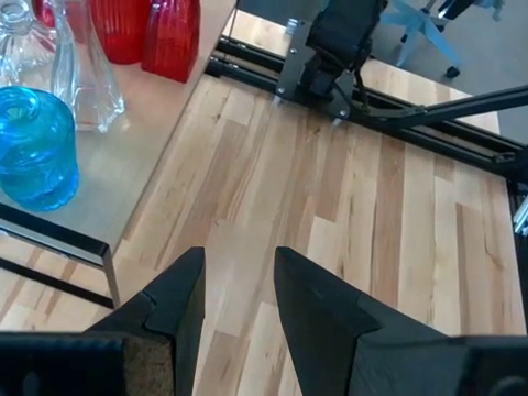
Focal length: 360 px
A box must be placed so both the red vase near (174, 18) and the blue vase near (20, 133) are to its left in the image. Which one should it sit just beside, the red vase near (174, 18) or the blue vase near (20, 133)? Answer in JSON.
Answer:
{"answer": "the red vase"}
If someone said the blue vase near (20, 133) is to the right of the red vase near (174, 18) in this photo, would they be right? Answer in JSON.
Answer:
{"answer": "no"}
